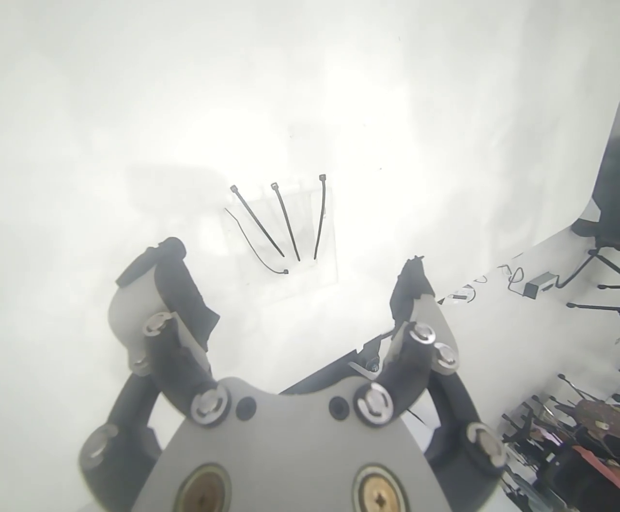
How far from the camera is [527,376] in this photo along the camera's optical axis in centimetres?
230.4

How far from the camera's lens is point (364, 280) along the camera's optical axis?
0.918ft

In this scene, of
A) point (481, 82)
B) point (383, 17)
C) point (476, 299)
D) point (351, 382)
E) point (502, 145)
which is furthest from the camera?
point (476, 299)

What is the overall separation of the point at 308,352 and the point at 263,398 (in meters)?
0.244

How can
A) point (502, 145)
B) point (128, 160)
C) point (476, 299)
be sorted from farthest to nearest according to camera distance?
point (476, 299) > point (502, 145) > point (128, 160)

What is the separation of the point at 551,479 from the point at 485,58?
4.352 m

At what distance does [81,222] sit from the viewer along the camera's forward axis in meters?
0.168

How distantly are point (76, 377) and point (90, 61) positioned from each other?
261mm

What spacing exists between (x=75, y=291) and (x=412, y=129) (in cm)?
36.0

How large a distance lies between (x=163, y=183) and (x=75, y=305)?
13.0 cm

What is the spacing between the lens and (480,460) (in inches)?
2.36

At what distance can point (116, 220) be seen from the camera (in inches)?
6.89

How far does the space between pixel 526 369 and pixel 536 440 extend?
46.56 inches

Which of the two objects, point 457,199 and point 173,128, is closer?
point 173,128

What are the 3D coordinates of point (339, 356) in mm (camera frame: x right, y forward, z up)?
(59, 308, -146)

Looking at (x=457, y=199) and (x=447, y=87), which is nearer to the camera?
(x=447, y=87)

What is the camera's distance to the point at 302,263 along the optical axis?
242 millimetres

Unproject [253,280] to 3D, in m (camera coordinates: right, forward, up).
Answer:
(-0.048, 0.230, -0.028)

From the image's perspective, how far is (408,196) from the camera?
263 millimetres

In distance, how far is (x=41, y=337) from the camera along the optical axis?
0.184 metres

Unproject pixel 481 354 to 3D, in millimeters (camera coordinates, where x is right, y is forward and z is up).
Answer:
(1552, 1825, -846)

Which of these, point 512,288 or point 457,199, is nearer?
point 457,199

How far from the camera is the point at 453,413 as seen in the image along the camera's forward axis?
7.1 centimetres
